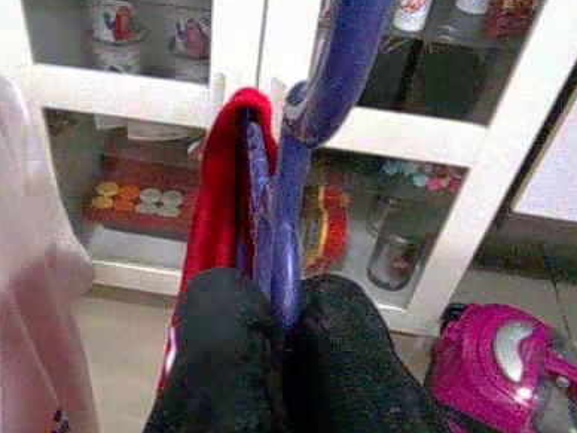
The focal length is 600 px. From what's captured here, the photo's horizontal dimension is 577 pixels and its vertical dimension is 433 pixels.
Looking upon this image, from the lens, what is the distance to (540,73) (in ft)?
2.484

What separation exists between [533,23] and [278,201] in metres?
0.728

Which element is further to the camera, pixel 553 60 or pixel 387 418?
pixel 553 60

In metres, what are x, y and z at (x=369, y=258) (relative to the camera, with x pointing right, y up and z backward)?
(0.134, -0.072, -1.034)

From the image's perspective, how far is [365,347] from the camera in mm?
73

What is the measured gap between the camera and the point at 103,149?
90.1 centimetres

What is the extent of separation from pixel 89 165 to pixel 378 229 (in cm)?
49.6

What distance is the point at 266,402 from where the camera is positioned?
0.209 feet

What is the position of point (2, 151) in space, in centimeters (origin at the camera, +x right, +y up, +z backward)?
(-12.8, 2.9, -26.0)

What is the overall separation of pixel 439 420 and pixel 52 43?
833mm

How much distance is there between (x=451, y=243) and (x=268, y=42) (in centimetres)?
41.7

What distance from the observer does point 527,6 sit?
0.740m

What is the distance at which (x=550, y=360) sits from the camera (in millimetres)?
916

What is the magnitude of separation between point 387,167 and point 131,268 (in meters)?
0.459

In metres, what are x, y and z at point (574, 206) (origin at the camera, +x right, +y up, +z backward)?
(0.394, 0.012, -0.876)

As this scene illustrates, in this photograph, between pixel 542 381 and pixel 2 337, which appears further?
pixel 542 381

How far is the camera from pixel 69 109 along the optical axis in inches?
32.69

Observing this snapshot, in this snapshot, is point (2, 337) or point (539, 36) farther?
point (539, 36)

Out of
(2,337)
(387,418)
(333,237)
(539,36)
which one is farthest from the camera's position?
(333,237)

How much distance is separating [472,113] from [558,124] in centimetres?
10.4

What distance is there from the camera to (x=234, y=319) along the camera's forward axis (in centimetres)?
7.5

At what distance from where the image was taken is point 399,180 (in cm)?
90.4

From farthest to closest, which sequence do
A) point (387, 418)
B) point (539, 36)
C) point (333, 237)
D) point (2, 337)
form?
point (333, 237), point (539, 36), point (2, 337), point (387, 418)
